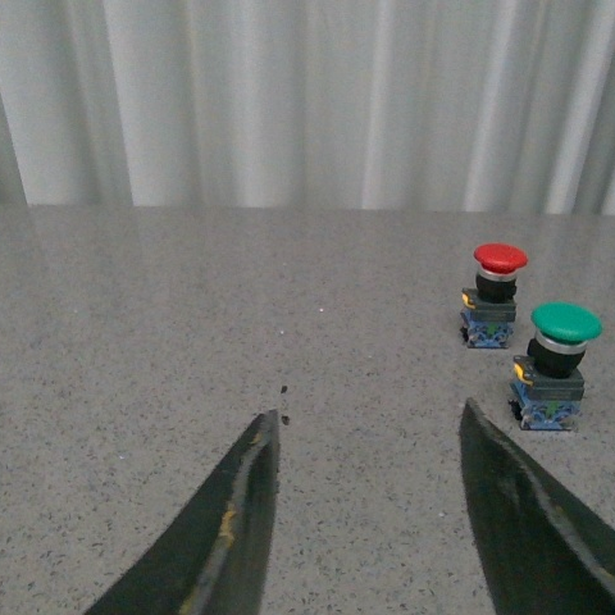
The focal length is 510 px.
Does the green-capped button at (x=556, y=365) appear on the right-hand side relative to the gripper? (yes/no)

Yes.

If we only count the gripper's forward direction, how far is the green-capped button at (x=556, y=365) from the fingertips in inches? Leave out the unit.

6.4

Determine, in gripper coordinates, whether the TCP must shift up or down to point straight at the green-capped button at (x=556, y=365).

down

